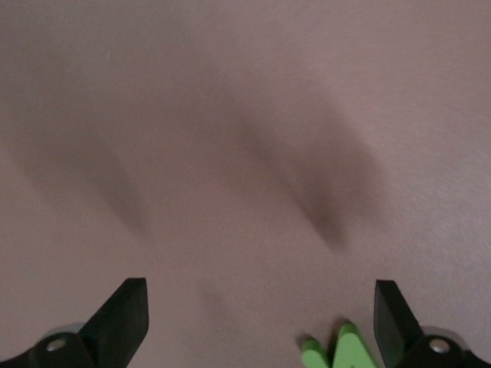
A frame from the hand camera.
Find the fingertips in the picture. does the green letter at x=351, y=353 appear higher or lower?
lower

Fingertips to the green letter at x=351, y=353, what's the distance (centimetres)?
5.7 cm

